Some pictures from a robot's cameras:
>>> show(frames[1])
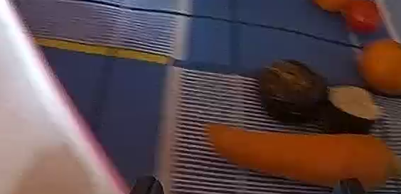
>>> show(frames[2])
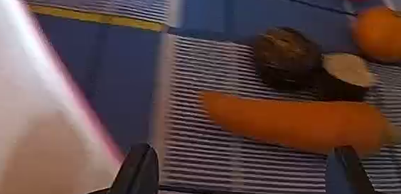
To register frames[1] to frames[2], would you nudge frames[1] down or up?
Up

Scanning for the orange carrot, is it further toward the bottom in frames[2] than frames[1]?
No

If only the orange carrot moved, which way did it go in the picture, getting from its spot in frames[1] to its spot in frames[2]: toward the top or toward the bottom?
Toward the top

